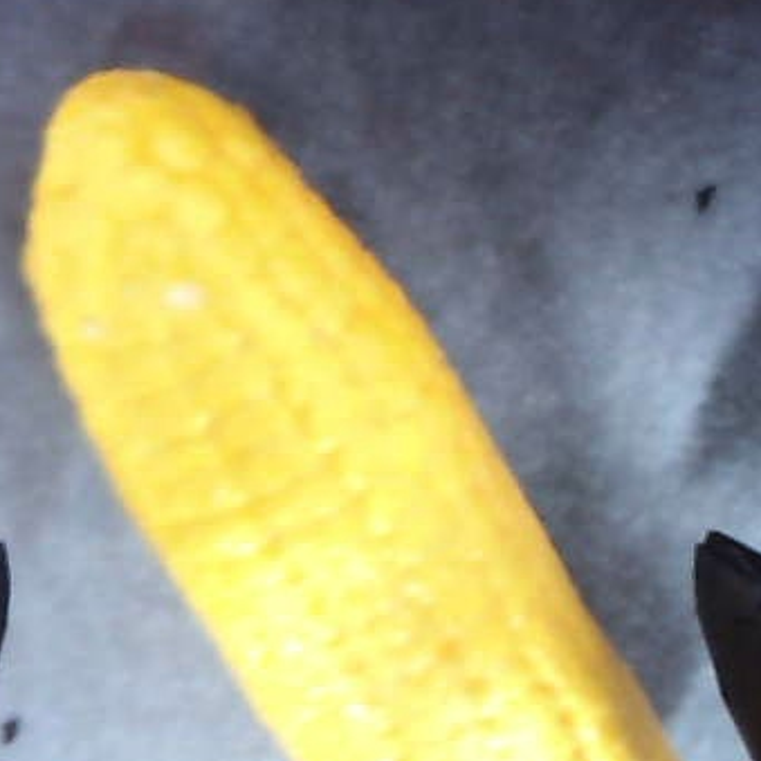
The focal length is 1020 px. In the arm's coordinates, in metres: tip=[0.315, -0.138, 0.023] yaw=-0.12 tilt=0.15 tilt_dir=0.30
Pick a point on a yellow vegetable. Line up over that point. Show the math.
Yellow vegetable: at (301, 454)
Where the gripper would land: (355, 571)
Gap right in the image ≈ -0.009 m
Gap up in the image ≈ 0.026 m
Image right, in the arm's axes = (cos(yaw), sin(yaw)) = (cos(-0.12), sin(-0.12)) = (0.993, -0.120)
Image up, in the arm's axes = (-sin(yaw), cos(yaw)) = (0.120, 0.993)
Move = gap right × image right + gap up × image up = -0.009 × (0.993, -0.120) + 0.026 × (0.120, 0.993) = (-0.006, 0.027) m
Goal = tip + move = (0.315, -0.138) + (-0.006, 0.027) = (0.309, -0.111) m
Distance to move = √((-0.006)² + 0.027²) = 0.028 m
Lined up to begin with (within 0.02 m)? 0.028 ≥ 0.02, so no
